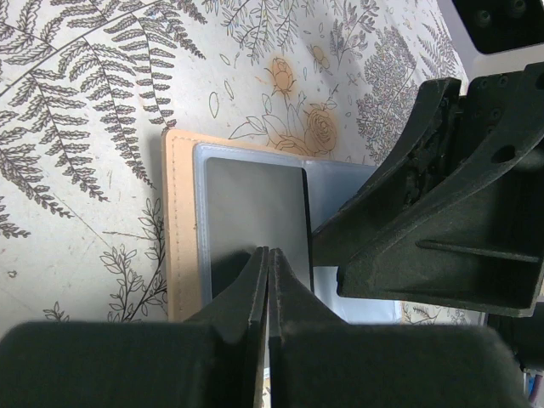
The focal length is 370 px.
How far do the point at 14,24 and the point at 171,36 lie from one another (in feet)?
0.19

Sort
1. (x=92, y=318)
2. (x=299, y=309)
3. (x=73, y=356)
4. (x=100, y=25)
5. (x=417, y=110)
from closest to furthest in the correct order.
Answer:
(x=73, y=356) < (x=299, y=309) < (x=92, y=318) < (x=100, y=25) < (x=417, y=110)

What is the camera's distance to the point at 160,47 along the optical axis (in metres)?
0.15

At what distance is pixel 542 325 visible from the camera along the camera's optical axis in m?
0.32

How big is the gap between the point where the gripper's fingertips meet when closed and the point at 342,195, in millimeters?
74

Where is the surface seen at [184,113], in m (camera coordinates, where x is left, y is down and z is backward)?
(0.036, -0.038, -0.152)

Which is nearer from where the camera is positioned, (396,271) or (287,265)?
(287,265)

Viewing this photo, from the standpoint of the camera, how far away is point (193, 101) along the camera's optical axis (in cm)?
15.6

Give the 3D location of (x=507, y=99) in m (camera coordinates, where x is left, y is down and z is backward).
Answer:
(-0.109, -0.048, -0.166)

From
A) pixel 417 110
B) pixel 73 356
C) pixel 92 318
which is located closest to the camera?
pixel 73 356

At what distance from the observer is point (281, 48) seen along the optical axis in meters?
0.21

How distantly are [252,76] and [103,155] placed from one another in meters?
0.09

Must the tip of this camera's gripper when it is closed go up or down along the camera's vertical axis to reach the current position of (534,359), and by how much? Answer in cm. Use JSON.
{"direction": "down", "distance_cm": 12.1}

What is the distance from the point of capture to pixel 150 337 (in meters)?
0.03

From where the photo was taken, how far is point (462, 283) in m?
0.15

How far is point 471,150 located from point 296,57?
109 mm

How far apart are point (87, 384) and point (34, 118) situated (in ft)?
0.36

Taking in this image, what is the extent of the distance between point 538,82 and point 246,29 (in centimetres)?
13.3

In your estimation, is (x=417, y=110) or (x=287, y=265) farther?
(x=417, y=110)

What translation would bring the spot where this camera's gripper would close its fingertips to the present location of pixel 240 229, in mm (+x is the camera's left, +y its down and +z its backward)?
(12, -9, -4)

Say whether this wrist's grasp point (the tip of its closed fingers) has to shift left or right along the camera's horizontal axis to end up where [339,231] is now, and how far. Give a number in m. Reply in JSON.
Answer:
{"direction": "right", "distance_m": 0.034}

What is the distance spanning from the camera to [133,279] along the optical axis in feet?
0.41

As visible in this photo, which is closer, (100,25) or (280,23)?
(100,25)

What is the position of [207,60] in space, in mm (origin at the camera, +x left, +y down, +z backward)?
(29, -65, -166)

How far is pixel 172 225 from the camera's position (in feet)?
0.44

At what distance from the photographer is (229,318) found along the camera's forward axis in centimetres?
7.8

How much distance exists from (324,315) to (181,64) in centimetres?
12.4
